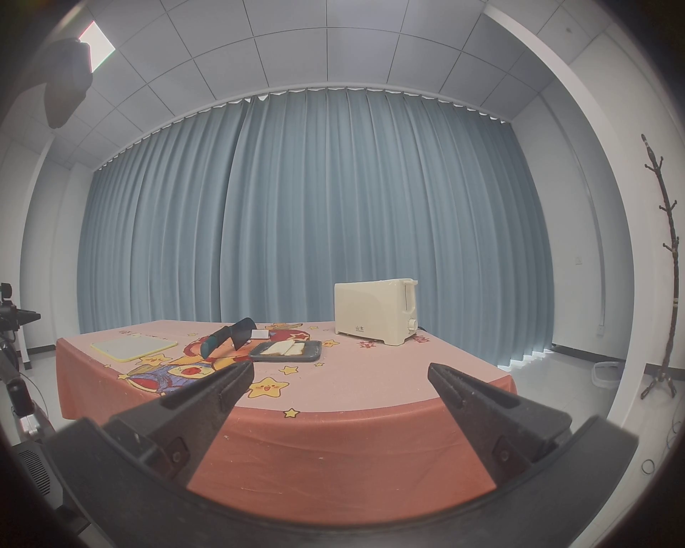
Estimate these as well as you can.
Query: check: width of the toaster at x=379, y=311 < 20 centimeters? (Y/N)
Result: Y
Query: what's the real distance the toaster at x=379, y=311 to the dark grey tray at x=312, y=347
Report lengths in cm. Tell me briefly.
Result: It comes to 18.1 centimeters.
